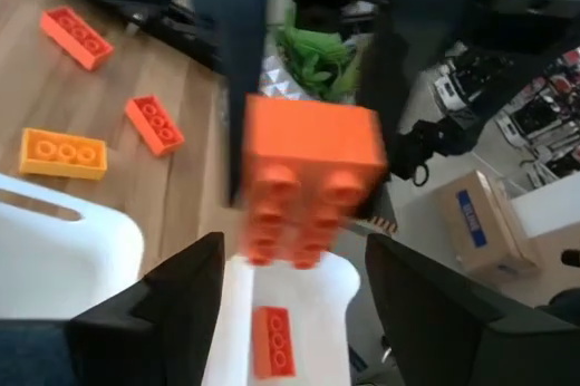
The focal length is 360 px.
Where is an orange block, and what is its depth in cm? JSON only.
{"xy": [64, 27], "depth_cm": 37.0}
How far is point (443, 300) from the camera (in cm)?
7.1
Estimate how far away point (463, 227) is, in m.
2.819
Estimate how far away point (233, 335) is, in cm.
28.4
